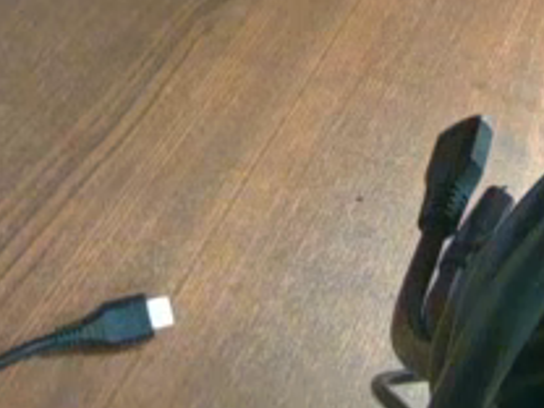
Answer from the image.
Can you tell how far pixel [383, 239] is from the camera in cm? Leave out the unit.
48.6
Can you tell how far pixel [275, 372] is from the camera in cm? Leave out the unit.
43.2
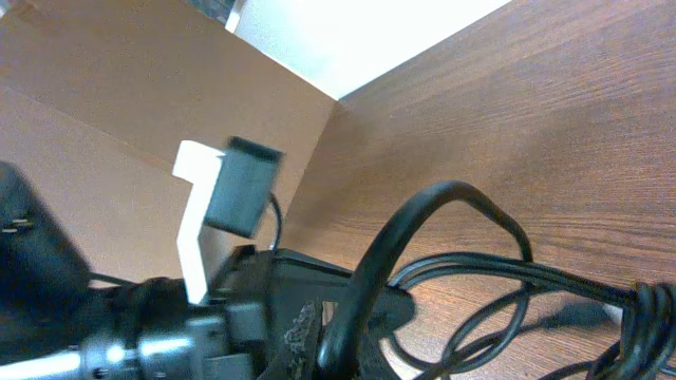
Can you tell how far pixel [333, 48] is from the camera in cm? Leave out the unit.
85.1
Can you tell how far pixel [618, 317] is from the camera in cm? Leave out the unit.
25.7
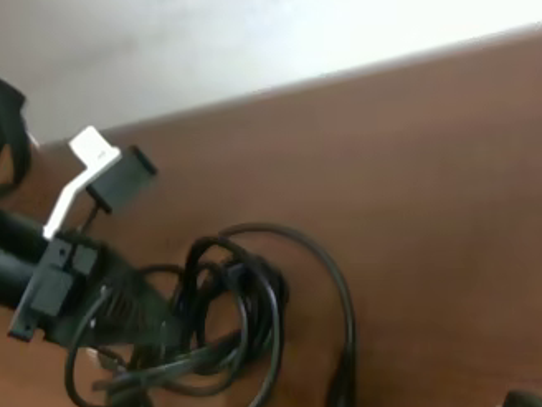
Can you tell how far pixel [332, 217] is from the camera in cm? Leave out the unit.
47.1
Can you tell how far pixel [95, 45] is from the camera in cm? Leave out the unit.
83.1
